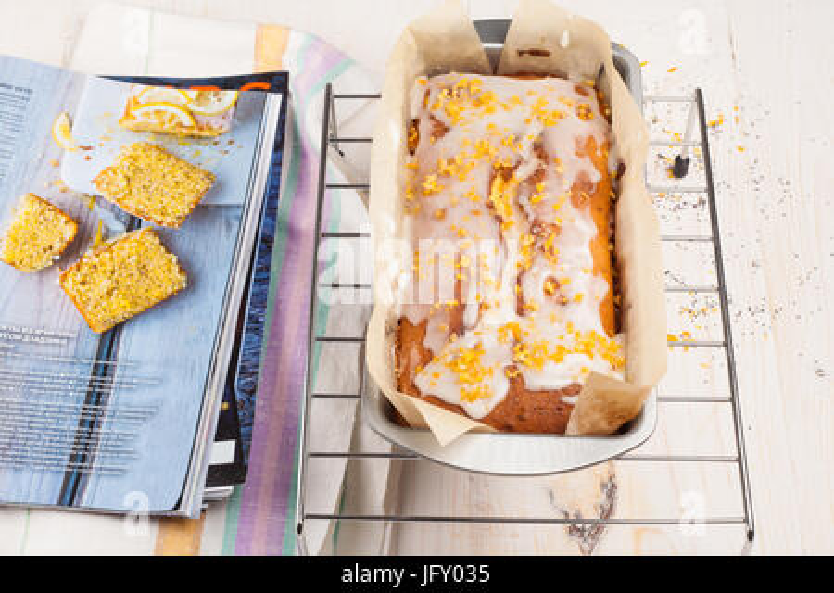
- What distance separates the glazed loaf cake @ column 506, row 249 from the camera?
- 77.8cm
- What distance separates the metal loaf tin from the camera?
- 70.6cm
- What distance separates the spot at pixel column 801, row 214 from the camera?
- 96.2cm
- What distance separates the spot at pixel column 139, row 328 from the camera?
- 85.7cm
- What distance separates the spot at pixel column 282, row 482 from the camera?
- 84.0cm
- What distance separates the spot at pixel column 566, row 314 from the camera?
- 75.9cm
